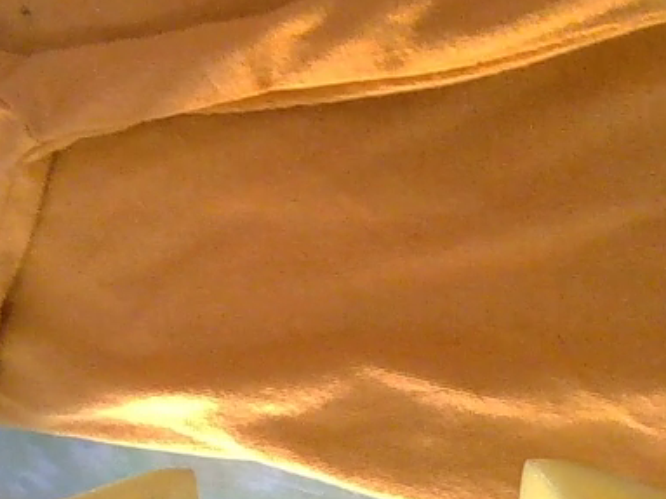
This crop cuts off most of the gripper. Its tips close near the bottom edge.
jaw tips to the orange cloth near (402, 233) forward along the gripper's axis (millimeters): 53
